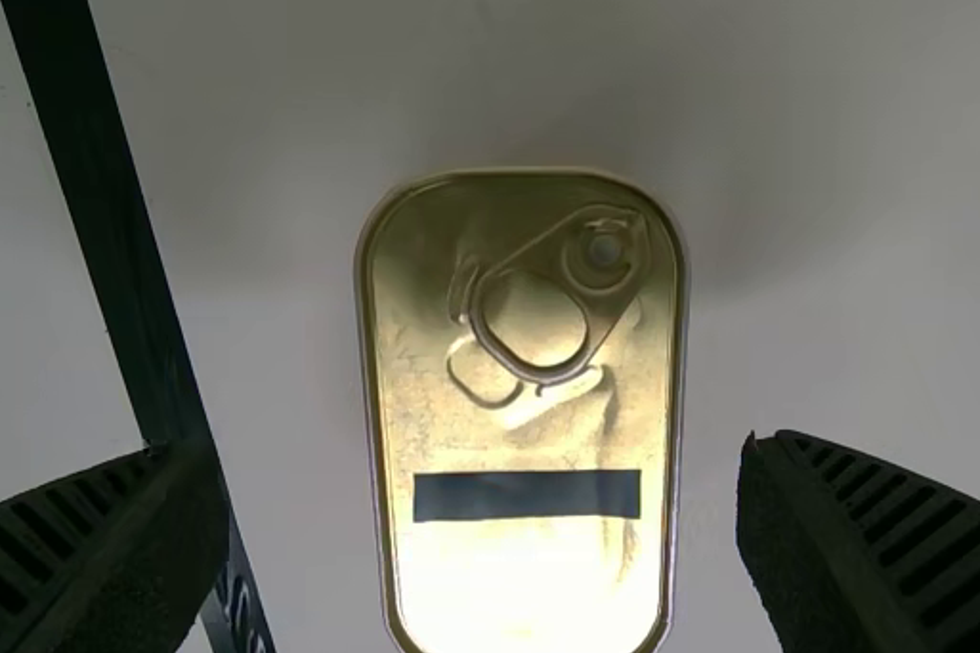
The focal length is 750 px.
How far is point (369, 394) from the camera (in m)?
0.14
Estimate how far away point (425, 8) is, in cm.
15.7
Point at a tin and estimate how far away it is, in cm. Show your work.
Pixel: (526, 589)
Opposite edges: (367, 428), (679, 428)
Apparent span = 679 - 367 = 312 px
True span ≈ 5.8 cm
Depth = focal length × true span / apparent span = 750 × 5.8 / 312 = 13.9 cm
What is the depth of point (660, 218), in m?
0.12
